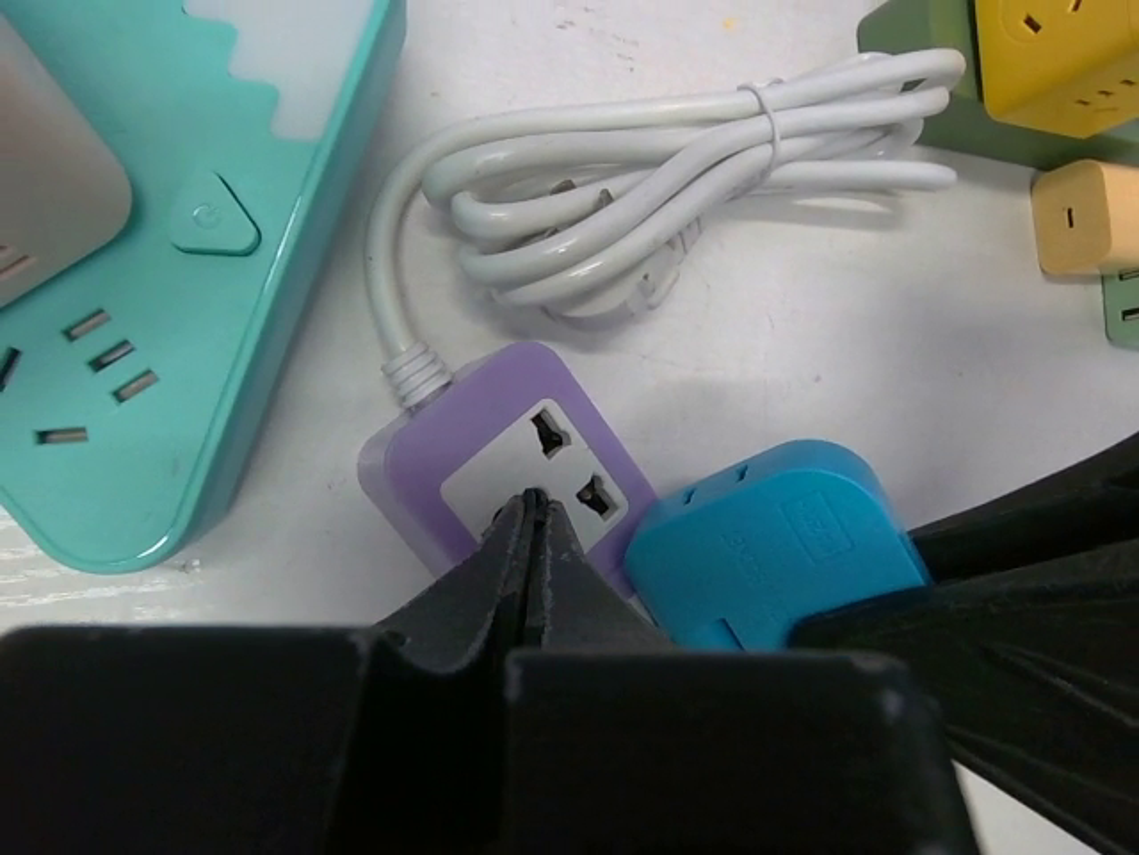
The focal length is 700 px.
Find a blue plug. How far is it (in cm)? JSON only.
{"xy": [785, 538], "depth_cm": 14.0}
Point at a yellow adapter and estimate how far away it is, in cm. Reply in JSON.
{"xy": [1086, 203], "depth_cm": 27.0}
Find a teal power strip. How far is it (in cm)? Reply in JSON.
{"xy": [145, 357], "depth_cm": 11.9}
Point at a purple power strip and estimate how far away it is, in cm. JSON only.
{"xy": [420, 449], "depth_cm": 14.3}
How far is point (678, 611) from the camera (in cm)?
15.4
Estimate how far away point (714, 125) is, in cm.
18.3
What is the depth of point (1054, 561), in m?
0.122
